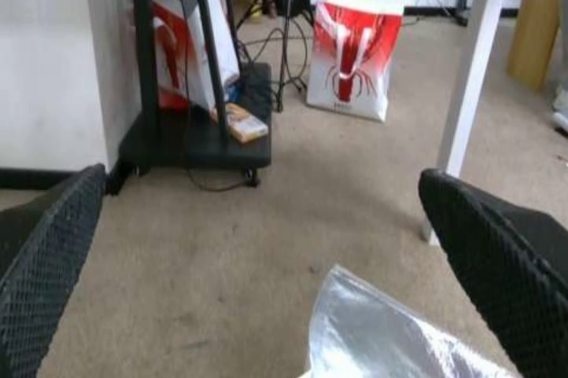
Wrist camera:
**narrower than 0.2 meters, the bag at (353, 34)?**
no

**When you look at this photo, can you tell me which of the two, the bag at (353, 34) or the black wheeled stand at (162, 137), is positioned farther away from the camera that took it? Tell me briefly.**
My answer is the bag.

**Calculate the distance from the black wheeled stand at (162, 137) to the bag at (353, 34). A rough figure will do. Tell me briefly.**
approx 0.7 meters

